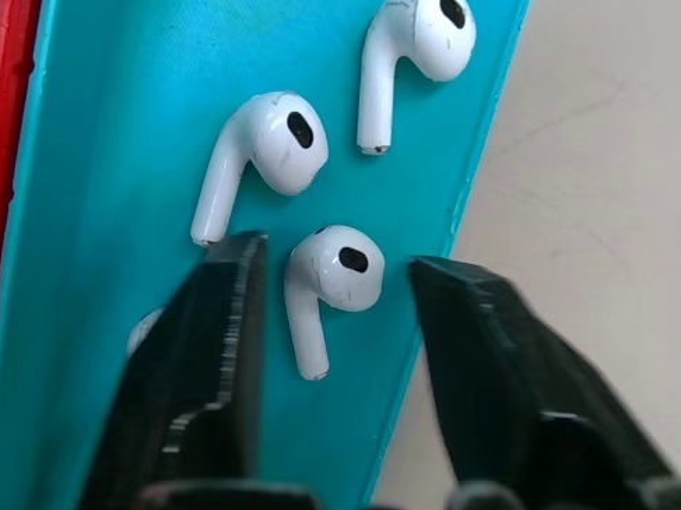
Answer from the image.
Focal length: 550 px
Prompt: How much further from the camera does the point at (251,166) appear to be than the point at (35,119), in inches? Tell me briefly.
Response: Close to 1.0 inches.

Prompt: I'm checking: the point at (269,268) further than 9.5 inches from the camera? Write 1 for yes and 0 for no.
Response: 0

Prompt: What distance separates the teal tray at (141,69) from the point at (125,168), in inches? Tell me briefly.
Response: My estimate is 0.7 inches.

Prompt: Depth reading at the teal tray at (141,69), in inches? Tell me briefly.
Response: Close to 3.8 inches.

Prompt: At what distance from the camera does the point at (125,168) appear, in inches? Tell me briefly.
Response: That's 3.9 inches.

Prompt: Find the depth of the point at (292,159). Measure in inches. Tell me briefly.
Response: That's 3.7 inches.

